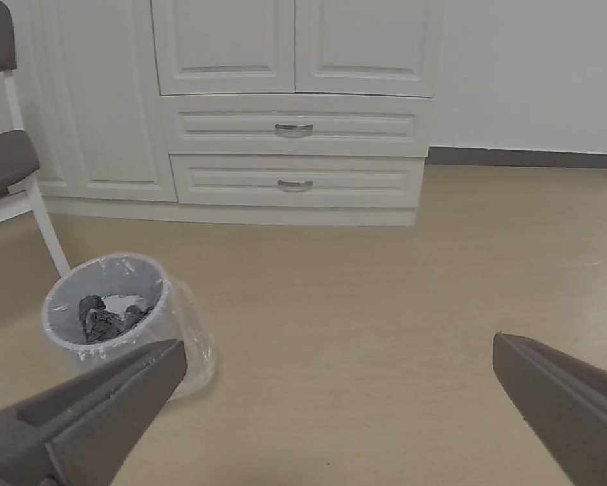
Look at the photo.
* **nearest pick (the spot at pixel [88, 23], the spot at pixel [585, 192]):** The spot at pixel [88, 23]
* **viewer distance to the spot at pixel [537, 287]:** 33.2 inches
* **sensor-to-spot at pixel [273, 379] distance:** 27.1 inches
* **the spot at pixel [498, 79] camera depth:** 49.3 inches
